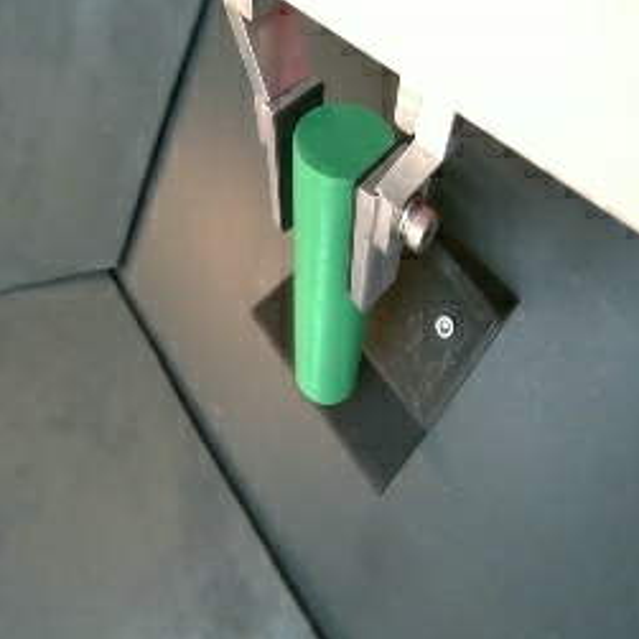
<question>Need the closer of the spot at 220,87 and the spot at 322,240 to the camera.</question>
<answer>the spot at 322,240</answer>
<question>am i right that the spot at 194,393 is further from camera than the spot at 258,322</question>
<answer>yes</answer>
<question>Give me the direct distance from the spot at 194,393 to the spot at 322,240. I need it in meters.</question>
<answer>around 0.260 m</answer>
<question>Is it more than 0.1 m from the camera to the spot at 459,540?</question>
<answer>yes</answer>
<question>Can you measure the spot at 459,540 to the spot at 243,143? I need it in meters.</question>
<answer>around 0.257 m</answer>
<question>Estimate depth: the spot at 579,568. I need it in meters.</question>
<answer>around 0.208 m</answer>
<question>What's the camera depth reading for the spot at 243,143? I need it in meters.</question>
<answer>around 0.305 m</answer>
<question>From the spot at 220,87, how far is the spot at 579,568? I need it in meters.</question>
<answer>around 0.337 m</answer>
